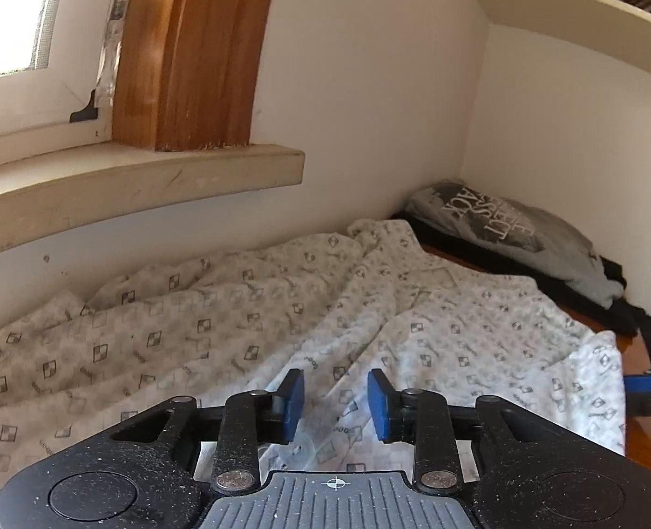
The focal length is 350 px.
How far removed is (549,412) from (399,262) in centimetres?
21.8

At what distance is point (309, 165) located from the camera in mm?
319

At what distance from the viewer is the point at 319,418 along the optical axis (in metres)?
0.15

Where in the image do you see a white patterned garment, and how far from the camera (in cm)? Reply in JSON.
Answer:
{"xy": [282, 328], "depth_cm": 21.3}

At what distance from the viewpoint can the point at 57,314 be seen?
0.504 feet

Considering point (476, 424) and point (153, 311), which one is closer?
point (476, 424)

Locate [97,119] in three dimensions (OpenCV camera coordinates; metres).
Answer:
(-0.195, -0.128, 0.229)

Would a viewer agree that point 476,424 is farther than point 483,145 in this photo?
No

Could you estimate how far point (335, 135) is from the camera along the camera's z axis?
1.089 feet

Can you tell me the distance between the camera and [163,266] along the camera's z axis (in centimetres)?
22.2

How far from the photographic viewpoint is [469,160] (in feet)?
2.23

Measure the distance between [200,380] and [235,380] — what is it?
0.02 metres

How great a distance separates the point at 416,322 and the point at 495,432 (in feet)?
0.60

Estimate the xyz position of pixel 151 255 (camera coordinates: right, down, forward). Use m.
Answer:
(-0.121, -0.008, 0.218)

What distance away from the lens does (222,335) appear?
19.7 cm

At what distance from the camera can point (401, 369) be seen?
0.649ft

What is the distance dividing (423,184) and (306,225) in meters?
0.29

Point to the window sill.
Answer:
(143, 179)

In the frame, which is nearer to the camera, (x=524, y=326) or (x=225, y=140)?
(x=225, y=140)
